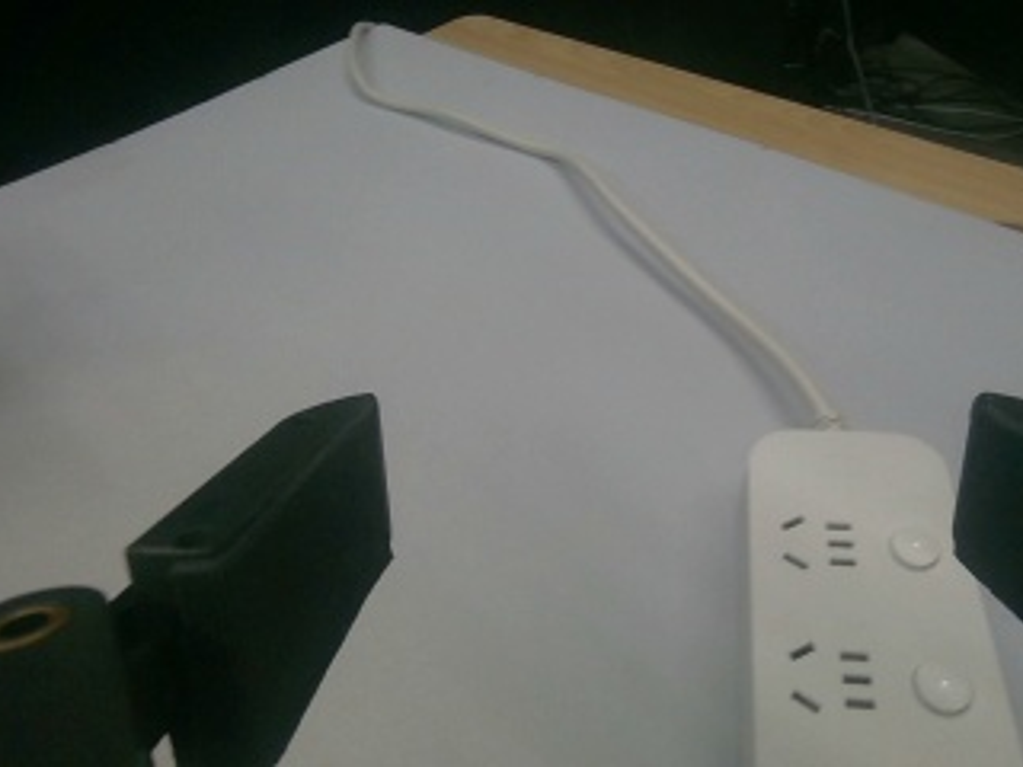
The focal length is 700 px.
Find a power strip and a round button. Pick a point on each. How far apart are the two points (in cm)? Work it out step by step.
Power strip: pixel (877, 675), depth ~ 18.9 cm
Round button: pixel (944, 688), depth ~ 18.5 cm
Difference across the image ~ 1.6 cm
Depth difference = 18.9 - 18.5 = 0.4 cm
Distance = sqrt(difference across the image**2 + depth difference**2) = sqrt(1.6**2 + 0.4**2) = 1.6 cm
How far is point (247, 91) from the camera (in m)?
0.547
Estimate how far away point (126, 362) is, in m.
0.341
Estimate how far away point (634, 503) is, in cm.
26.7
